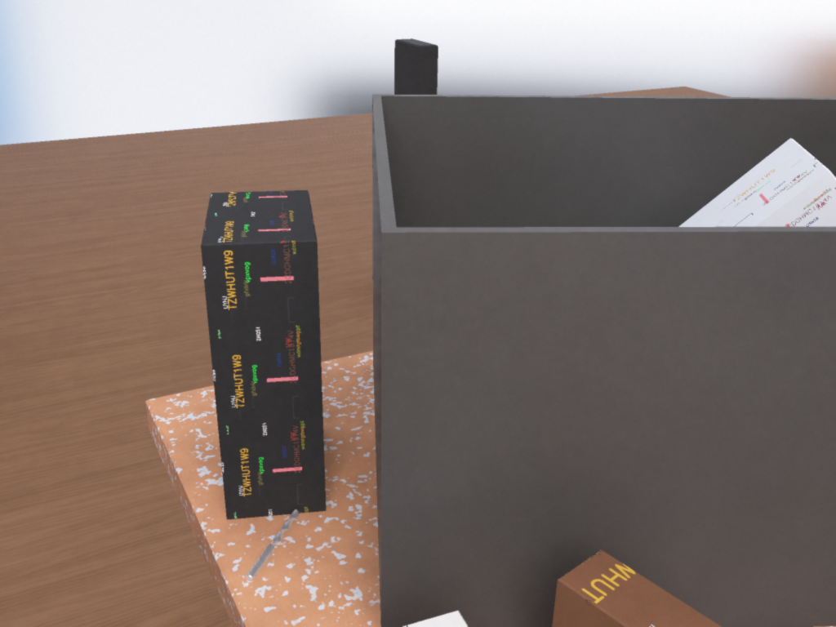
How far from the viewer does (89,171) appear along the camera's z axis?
3.861 metres

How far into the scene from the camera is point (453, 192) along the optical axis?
0.639m

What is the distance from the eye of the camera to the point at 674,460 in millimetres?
395

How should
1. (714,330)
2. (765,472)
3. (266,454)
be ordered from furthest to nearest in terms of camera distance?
1. (266,454)
2. (765,472)
3. (714,330)

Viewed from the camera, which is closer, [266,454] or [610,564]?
[610,564]

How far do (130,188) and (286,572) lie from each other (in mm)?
3430

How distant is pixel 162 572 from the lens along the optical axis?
59.31 inches

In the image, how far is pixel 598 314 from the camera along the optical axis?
36.0 centimetres

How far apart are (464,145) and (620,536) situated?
0.322 meters

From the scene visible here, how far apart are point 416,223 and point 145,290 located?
2.174 metres

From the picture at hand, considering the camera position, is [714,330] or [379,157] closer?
[714,330]

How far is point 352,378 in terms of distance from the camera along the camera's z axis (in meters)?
0.679

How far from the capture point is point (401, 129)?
61.6cm

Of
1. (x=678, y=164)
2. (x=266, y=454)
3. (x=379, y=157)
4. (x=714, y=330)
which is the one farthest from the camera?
(x=678, y=164)

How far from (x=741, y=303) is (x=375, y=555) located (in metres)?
0.253

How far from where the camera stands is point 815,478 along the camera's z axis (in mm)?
404

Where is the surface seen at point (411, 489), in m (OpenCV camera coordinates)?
(-0.003, 0.082, 0.393)

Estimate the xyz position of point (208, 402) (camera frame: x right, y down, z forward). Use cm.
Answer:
(-15.9, 6.8, 64.0)

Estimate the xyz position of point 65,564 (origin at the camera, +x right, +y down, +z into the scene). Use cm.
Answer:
(-63.4, 45.2, 152.1)

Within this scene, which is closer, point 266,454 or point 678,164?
point 266,454

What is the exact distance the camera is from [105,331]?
2381 millimetres

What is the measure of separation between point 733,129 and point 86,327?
2.129m

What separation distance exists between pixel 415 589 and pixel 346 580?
0.216 feet
